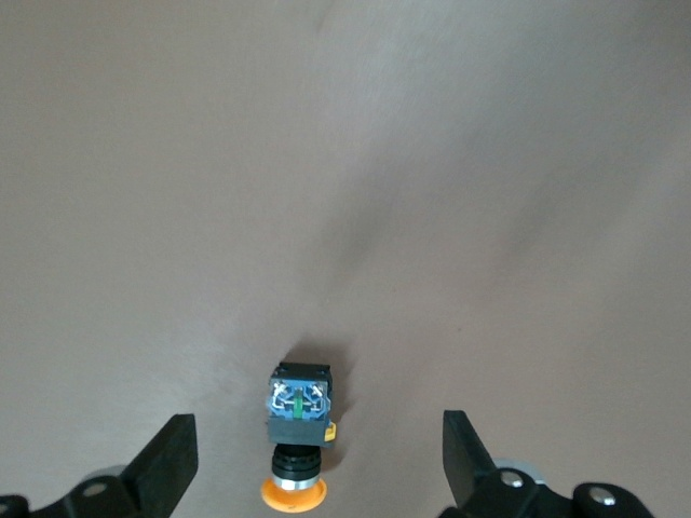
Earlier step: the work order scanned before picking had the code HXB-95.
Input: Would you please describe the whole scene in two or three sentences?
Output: A small push-button-like component with an orange cap, a black and silver collar and a blue-and-black body lies on a plain greyish-beige surface. Black gripper parts reach in from the bottom corners of the view. The rest of the surface is empty, with soft shadows and faint reflections.
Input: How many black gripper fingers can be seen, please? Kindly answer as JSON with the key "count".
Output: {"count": 2}
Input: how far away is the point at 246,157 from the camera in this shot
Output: Approximately 245 mm.
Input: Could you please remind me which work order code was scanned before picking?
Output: The work order code scanned was HXB-95.
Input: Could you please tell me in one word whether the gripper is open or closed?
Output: Open
